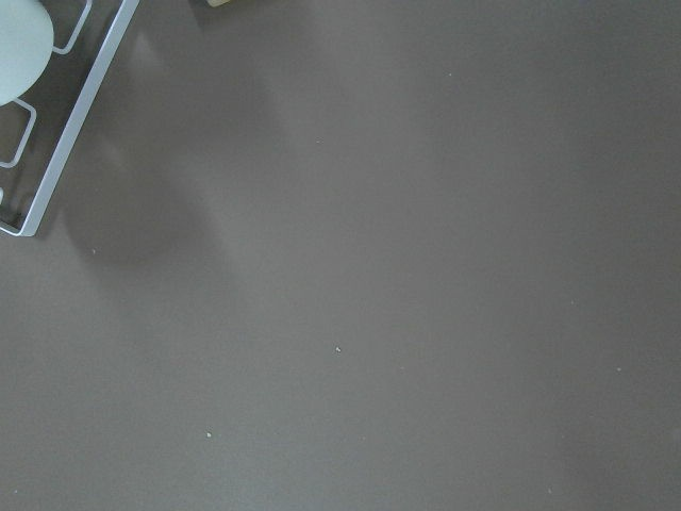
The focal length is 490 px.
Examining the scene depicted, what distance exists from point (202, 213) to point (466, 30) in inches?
8.51

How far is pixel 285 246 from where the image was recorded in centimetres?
33.9

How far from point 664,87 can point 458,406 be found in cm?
24.9

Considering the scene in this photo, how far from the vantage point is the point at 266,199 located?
339 millimetres

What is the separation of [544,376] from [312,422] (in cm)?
15.9

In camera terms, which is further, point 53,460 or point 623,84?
point 53,460

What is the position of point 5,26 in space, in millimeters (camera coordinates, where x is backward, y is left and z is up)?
(-241, 165, 114)

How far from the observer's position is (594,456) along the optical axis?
328 millimetres

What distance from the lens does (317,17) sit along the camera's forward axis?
335 mm

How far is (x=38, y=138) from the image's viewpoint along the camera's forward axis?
13.55 inches

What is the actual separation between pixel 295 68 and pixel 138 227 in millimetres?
154

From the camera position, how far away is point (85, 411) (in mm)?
349

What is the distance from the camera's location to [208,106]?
1.117 ft

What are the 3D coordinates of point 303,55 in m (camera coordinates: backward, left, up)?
(-0.336, 0.025, 0.137)

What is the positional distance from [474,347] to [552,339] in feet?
0.17

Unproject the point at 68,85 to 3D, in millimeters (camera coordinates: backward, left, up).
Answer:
(-342, 189, 120)

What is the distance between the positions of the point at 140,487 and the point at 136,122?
10.04 inches

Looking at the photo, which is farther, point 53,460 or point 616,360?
point 53,460

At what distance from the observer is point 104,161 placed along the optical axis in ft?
1.13

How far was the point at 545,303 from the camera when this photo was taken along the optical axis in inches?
12.93

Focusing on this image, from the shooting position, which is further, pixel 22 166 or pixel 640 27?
pixel 22 166
